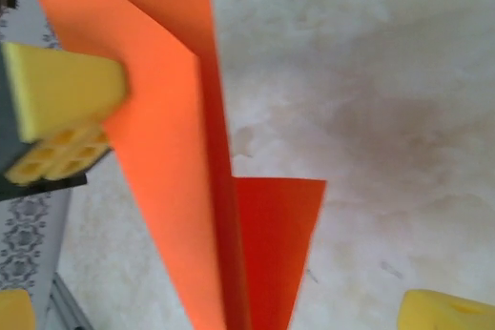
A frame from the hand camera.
[request] Say whether the arm needs to shift left or right to align with the dart at column 167, row 172.
[reply] My answer: left.
[request] If the gripper moves 3.2 inches in the direction it points, is it still short of the dart at column 167, row 172, or not?
[reply] no
